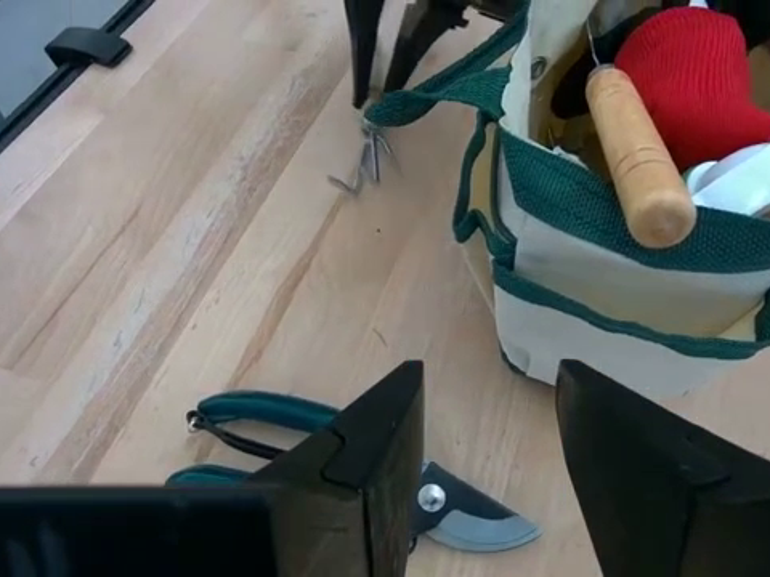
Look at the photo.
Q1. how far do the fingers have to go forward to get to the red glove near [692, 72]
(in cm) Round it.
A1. It's 11 cm.

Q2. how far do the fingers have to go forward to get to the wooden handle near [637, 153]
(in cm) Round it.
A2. It's 5 cm.

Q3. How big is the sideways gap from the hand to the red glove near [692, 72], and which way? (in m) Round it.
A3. From here, 0.08 m to the right.

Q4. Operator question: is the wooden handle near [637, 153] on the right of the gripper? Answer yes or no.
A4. yes

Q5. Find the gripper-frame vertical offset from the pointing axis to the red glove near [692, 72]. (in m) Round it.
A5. In the gripper frame, the vertical correction needed to align with the red glove near [692, 72] is 0.06 m up.

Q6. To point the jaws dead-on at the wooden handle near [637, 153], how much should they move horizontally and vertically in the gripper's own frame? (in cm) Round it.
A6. It's 4 cm to the right and 4 cm up in the gripper's frame.

